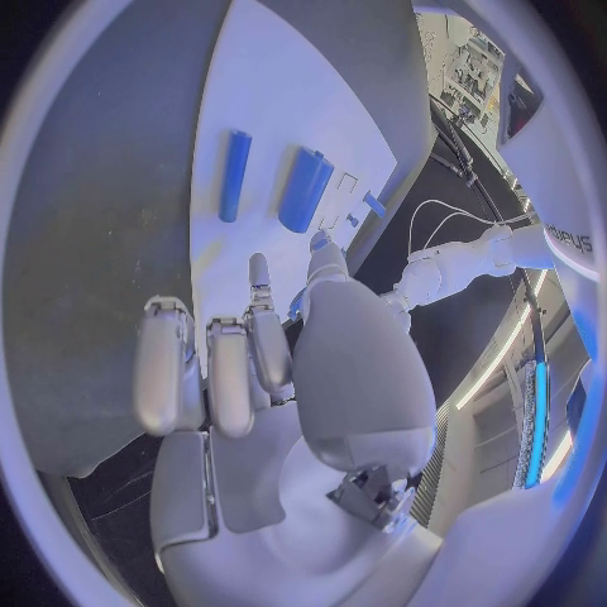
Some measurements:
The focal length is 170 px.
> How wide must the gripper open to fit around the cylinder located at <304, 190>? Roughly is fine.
Something like 3 cm.
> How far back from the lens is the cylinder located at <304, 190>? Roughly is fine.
The camera is 14 cm from the cylinder located at <304, 190>.
